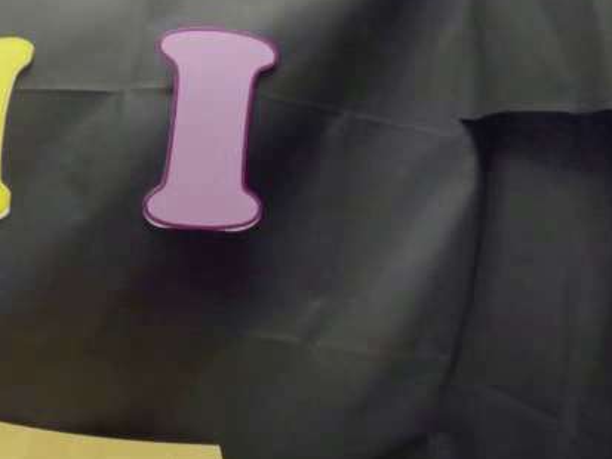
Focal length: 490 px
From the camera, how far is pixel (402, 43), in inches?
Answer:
Maybe 31.1 in.
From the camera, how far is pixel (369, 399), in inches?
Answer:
Maybe 30.9 in.
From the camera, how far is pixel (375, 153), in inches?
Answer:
Maybe 30.4 in.
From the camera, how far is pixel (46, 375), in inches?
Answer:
Maybe 25.4 in.
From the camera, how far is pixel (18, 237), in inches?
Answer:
Maybe 24.6 in.
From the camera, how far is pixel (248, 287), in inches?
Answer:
Maybe 28.4 in.
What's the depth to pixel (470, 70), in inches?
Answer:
31.9 in, roughly.
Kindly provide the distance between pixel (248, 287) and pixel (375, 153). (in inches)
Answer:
About 12.4 in, straight-line.
